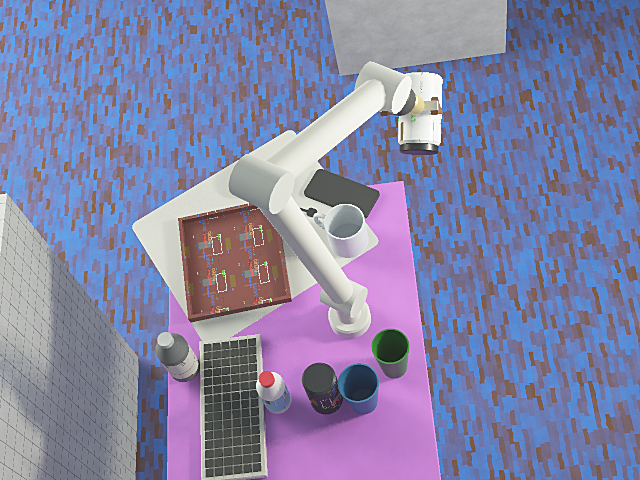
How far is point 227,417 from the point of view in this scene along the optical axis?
6.524 feet

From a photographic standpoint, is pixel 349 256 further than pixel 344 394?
Yes

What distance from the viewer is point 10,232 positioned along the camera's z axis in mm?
2169

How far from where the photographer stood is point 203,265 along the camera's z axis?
218.1 cm

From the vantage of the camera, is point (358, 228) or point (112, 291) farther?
point (112, 291)

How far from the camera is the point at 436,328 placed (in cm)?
292.1

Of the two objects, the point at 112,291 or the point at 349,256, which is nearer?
the point at 349,256

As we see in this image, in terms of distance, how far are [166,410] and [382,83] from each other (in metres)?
1.607

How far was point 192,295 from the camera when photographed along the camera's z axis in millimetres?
2149

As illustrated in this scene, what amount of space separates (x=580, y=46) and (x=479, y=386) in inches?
49.65

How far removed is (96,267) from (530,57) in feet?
5.256

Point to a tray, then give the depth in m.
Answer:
(232, 262), 2.174 m

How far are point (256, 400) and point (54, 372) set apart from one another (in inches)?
23.27

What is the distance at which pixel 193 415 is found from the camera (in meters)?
2.019

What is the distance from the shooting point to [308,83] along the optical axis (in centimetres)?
342.6

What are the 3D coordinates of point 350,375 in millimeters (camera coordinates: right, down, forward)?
(60, 264, 1934)

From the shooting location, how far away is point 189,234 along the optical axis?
7.298ft

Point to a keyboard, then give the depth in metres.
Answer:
(232, 409), 1.998 metres

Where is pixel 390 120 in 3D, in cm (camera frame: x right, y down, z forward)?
(23.5, -39.8, 330.2)
